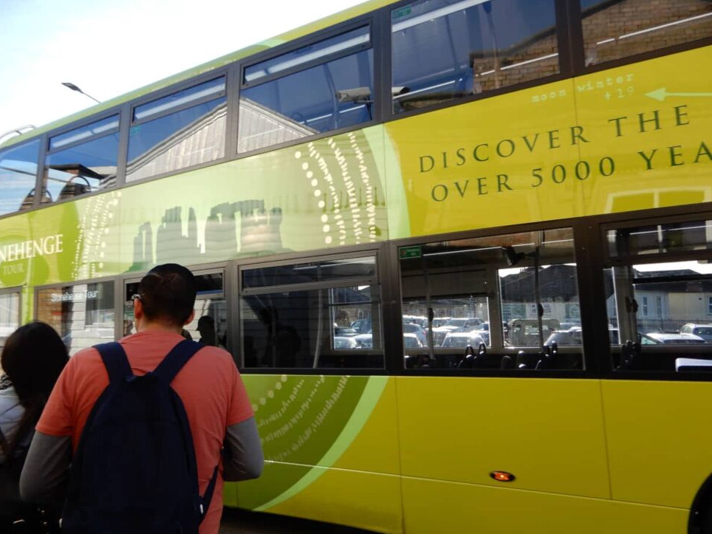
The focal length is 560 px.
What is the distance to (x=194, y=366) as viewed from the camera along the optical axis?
6.27 ft

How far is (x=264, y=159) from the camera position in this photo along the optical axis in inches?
201

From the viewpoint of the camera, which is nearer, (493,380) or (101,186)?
(493,380)

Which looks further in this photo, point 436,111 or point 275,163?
point 275,163

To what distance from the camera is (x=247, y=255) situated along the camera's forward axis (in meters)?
5.09

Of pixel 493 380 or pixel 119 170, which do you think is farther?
pixel 119 170

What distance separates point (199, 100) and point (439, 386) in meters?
3.76

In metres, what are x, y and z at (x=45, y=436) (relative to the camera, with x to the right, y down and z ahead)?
(-1.02, 0.56, 1.85)

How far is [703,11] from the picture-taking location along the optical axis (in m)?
3.42

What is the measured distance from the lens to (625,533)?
3.36 m

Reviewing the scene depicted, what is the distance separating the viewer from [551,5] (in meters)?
3.86

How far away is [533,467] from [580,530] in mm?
442

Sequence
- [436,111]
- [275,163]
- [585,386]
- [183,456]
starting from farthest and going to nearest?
[275,163] > [436,111] > [585,386] > [183,456]

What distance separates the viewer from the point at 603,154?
3572 millimetres

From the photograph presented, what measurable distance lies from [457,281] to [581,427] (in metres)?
1.26

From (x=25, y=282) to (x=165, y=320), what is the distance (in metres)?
6.13

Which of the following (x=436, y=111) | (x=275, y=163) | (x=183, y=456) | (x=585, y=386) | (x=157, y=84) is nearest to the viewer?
(x=183, y=456)

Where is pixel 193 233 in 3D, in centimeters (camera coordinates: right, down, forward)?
(-159, -33, 547)

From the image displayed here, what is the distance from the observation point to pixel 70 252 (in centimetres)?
654

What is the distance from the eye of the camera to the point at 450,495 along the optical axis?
155 inches

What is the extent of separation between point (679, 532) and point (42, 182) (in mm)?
7601

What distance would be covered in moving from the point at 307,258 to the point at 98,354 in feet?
9.57

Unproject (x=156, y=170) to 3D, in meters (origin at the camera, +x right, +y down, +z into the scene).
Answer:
(-2.10, -1.01, 5.89)
